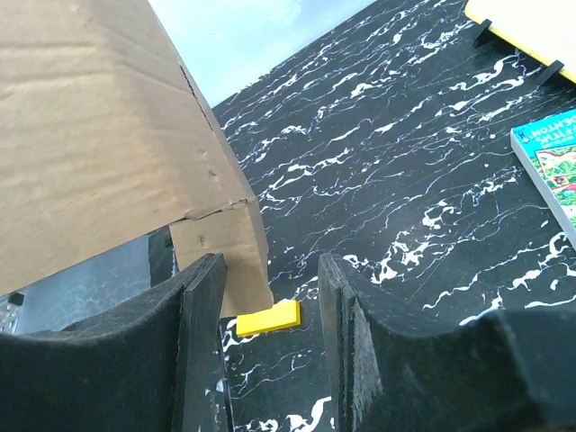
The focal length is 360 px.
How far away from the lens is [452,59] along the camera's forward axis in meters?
0.572

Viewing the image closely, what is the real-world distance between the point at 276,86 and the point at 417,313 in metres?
0.766

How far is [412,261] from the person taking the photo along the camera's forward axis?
0.419 m

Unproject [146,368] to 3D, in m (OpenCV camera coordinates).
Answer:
(-0.031, 0.032, 0.076)

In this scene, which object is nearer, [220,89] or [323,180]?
[323,180]

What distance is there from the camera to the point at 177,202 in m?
0.147

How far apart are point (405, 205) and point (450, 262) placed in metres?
0.099

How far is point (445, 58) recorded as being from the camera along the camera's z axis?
0.580 m

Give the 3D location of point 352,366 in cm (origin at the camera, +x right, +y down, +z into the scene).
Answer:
(1.7, 4.0, 9.7)

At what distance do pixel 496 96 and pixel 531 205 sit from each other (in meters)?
0.188

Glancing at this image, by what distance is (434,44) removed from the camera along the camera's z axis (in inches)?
24.12

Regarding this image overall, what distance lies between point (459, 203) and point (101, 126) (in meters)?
0.408

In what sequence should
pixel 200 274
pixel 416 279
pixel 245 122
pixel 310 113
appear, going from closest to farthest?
1. pixel 200 274
2. pixel 416 279
3. pixel 310 113
4. pixel 245 122

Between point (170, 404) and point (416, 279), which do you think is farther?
point (416, 279)

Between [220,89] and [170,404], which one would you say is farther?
[220,89]

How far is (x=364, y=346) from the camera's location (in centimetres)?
8.4

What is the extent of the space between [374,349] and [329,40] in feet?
2.730

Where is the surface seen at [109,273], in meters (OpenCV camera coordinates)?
(-0.356, 0.107, 0.699)

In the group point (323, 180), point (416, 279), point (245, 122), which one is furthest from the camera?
point (245, 122)

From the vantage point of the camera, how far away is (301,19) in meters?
0.804

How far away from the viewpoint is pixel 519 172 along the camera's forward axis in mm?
417

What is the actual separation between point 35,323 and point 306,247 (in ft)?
2.044

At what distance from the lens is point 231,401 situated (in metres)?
0.430
